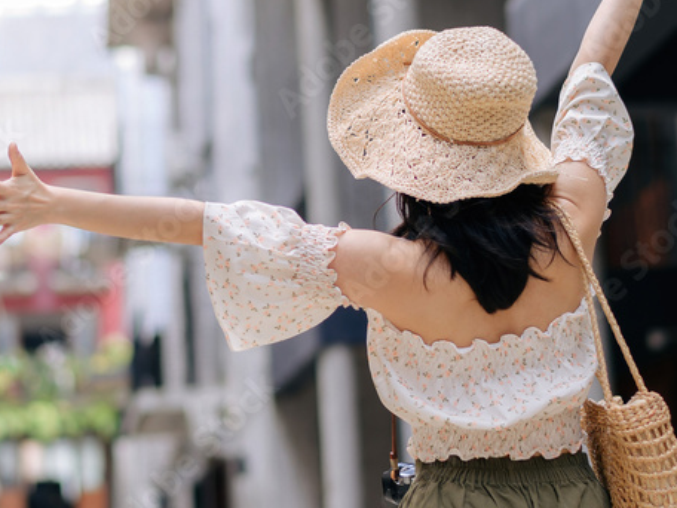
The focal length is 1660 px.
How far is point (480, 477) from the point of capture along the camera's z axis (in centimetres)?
249

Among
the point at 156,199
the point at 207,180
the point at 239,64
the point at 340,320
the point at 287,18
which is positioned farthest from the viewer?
the point at 207,180

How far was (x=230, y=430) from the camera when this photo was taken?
65.3 ft

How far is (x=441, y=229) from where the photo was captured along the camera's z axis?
2.49m

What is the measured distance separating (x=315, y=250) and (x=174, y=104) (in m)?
26.1

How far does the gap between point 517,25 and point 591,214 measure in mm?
6295

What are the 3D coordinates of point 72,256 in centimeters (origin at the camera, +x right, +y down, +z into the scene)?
(-775, 6, 4817)

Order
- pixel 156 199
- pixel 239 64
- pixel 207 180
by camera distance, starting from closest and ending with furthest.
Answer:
pixel 156 199 < pixel 239 64 < pixel 207 180

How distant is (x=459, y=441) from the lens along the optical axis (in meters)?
2.49

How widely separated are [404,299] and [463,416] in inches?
7.6

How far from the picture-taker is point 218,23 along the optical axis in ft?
68.6

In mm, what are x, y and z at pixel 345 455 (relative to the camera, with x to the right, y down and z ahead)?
(52, 1592, 13178)

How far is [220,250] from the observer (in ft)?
8.21

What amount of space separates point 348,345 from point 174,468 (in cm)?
1416

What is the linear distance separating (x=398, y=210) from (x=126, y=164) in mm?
32292

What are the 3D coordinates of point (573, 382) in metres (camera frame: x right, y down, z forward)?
(0.35, 0.19, 2.52)

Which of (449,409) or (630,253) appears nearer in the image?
(449,409)

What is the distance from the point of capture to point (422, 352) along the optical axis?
2519 millimetres

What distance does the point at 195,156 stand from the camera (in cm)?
2483

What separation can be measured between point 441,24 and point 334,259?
1183cm

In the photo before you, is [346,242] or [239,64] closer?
[346,242]

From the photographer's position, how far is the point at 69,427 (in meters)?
42.2
